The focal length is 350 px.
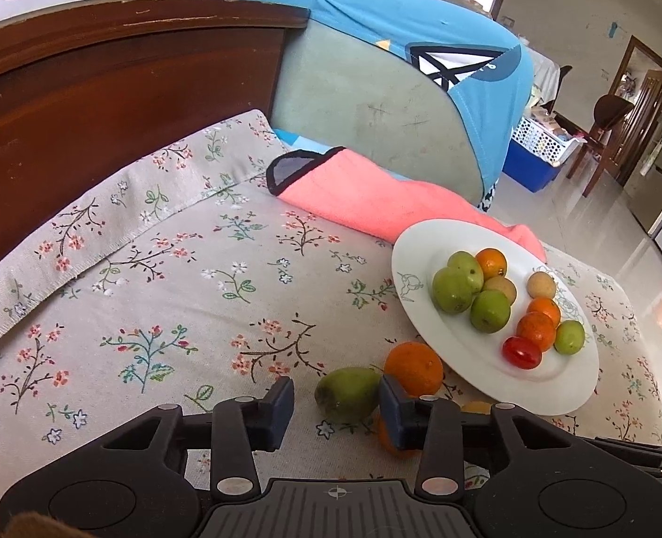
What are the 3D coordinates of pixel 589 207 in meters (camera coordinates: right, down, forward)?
(1.642, -0.434, 1.775)

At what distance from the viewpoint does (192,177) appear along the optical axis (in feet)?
0.941

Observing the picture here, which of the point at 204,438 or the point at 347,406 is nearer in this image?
the point at 204,438

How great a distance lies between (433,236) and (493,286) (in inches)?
2.88

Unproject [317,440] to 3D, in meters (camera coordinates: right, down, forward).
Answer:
(-0.007, 0.083, 0.157)

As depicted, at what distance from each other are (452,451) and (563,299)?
290mm

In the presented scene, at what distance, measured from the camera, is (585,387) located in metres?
0.202

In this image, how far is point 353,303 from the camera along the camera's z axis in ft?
0.755

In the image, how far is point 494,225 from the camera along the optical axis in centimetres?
34.7

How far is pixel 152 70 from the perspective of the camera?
225mm

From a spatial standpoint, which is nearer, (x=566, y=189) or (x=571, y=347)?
(x=571, y=347)

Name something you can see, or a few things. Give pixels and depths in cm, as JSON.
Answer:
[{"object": "large orange", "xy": [414, 369], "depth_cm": 17.2}, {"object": "flowered cloth", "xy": [160, 276], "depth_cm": 21.1}, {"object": "green fruit", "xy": [348, 393], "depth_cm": 15.6}]

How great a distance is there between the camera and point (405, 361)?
174 mm

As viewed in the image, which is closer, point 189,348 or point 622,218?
point 189,348

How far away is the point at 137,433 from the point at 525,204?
64.62 inches

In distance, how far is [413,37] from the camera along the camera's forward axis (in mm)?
338

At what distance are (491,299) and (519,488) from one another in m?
0.188

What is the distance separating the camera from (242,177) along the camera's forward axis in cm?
33.3
